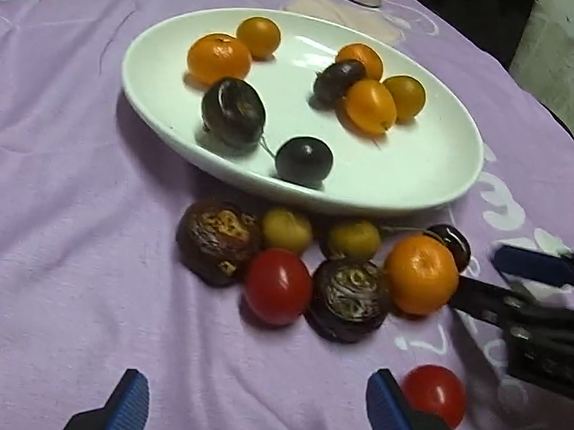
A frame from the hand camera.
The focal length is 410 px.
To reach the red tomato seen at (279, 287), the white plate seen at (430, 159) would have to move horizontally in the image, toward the left.
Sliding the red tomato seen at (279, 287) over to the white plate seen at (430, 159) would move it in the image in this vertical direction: up.
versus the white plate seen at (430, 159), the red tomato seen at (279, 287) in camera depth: closer
